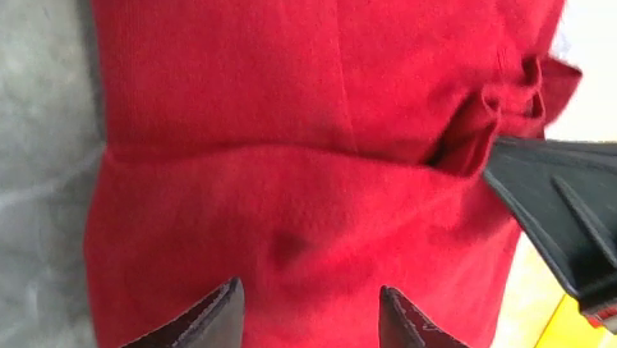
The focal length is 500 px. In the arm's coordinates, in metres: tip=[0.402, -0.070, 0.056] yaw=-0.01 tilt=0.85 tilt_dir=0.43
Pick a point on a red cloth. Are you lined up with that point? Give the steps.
Red cloth: pixel (313, 82)
Where the gripper would land if it went straight down: (257, 261)
Offset right in the picture ≈ 0.029 m
Offset up in the picture ≈ 0.052 m
Picture right, in the arm's axes = (cos(yaw), sin(yaw)) = (cos(-0.01), sin(-0.01)) = (1.000, -0.010)
Picture up, in the arm's axes = (-sin(yaw), cos(yaw)) = (0.010, 1.000)
Move = offset right · picture right + offset up · picture up = 0.029 · (1.000, -0.010) + 0.052 · (0.010, 1.000) = (0.030, 0.052) m
Goal = tip + move = (0.402, -0.070) + (0.030, 0.052) = (0.432, -0.018) m
Distance to move = √(0.030² + 0.052²) = 0.060 m
Lined up (within 0.02 m)? 0.060 ≥ 0.02, so no
